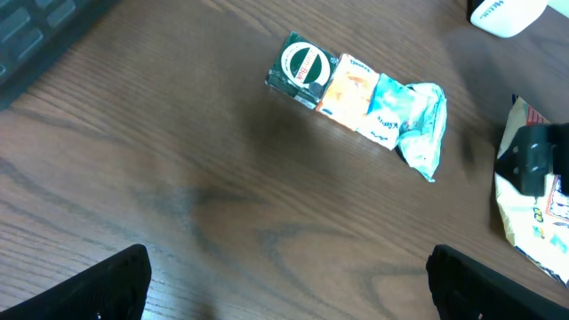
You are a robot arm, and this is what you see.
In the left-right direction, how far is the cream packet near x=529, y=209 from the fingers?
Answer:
Just about 0.287 metres to the right.
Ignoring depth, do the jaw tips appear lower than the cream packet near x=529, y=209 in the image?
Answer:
Yes.
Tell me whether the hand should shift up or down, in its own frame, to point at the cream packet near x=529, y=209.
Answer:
It's down.
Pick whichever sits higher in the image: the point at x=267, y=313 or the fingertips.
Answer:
The fingertips are higher in the image.
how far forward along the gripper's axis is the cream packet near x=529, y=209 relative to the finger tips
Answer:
Estimated 0.207 metres.
